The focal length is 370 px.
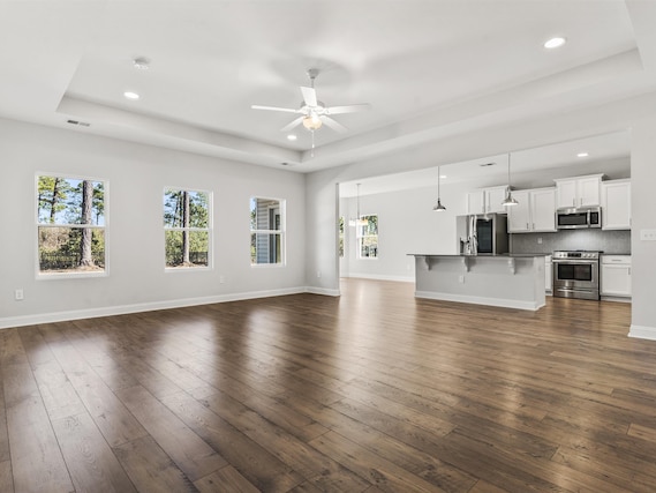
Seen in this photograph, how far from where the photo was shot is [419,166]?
603cm

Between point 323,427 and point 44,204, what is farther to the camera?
point 44,204

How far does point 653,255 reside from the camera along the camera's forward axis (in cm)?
393

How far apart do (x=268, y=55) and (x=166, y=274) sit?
4.04 m

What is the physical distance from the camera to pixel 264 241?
765cm

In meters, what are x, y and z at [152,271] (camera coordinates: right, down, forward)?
(-2.83, 0.41, 5.95)

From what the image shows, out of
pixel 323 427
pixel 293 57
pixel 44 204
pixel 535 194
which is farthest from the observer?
pixel 535 194

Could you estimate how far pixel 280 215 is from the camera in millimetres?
7911

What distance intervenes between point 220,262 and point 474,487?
5.90 meters

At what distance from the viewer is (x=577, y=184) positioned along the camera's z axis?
724cm

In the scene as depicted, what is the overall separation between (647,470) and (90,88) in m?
5.70

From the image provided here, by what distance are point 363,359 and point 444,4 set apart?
2.96 meters

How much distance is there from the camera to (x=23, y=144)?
4829mm

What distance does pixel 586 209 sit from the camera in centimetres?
711

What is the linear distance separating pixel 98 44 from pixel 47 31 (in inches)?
20.1

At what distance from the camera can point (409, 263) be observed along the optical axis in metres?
10.7

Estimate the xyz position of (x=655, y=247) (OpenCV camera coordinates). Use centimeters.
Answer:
(352, 1, 391)

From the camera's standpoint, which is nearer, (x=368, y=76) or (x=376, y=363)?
(x=376, y=363)

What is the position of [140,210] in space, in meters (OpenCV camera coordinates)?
(-2.96, -0.56, 5.81)

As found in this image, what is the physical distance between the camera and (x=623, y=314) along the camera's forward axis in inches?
213

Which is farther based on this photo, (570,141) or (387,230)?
(387,230)

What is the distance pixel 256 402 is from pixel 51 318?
417cm

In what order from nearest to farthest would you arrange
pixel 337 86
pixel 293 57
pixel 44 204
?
pixel 293 57
pixel 337 86
pixel 44 204
